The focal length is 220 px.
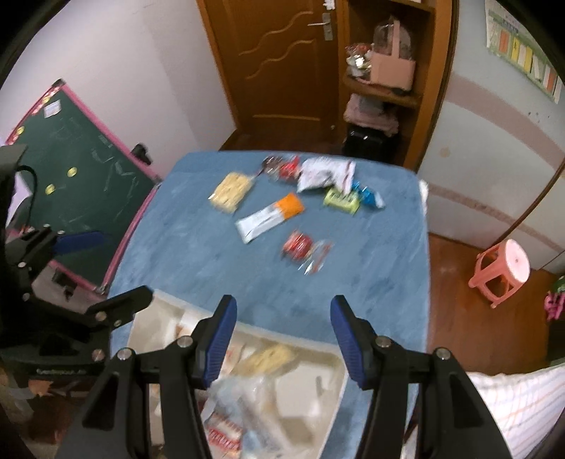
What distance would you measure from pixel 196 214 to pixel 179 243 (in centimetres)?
7.7

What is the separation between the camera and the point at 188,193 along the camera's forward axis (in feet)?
1.619

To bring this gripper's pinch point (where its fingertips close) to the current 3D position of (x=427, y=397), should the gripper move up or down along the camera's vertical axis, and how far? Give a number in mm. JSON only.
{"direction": "down", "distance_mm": 23}

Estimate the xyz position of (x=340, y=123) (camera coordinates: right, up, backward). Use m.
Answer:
(0.405, 0.833, -1.304)

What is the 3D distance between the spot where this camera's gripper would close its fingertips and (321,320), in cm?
21.8

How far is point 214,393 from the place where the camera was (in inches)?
9.73

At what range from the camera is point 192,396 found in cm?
5.4

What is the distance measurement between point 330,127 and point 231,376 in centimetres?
158.5

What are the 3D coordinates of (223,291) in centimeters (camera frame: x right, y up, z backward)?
(-10.5, -8.5, -36.5)

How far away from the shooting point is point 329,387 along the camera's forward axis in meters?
0.262

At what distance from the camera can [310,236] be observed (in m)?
0.392

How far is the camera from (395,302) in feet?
1.032

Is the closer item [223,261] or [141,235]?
[223,261]

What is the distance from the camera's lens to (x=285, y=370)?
0.950 ft

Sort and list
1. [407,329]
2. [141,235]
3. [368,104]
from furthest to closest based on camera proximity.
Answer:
1. [368,104]
2. [141,235]
3. [407,329]

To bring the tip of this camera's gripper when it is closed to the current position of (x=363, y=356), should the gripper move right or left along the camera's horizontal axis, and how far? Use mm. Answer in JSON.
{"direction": "right", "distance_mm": 30}

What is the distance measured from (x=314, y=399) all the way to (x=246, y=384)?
11.3cm

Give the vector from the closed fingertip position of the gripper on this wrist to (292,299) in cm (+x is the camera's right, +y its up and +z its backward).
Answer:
(1.4, -5.6, -21.5)

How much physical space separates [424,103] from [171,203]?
32.85 inches

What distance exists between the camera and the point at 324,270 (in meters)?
0.359

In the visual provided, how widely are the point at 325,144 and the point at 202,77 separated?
1.031 m

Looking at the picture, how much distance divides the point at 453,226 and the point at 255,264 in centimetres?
115.1

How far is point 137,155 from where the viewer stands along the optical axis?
24.92 inches

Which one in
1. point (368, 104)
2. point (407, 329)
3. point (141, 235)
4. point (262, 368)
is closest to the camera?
point (262, 368)

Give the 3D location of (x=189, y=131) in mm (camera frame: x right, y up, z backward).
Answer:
(-599, 713, -1159)

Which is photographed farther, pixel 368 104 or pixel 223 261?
pixel 368 104

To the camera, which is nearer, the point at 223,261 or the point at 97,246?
the point at 223,261
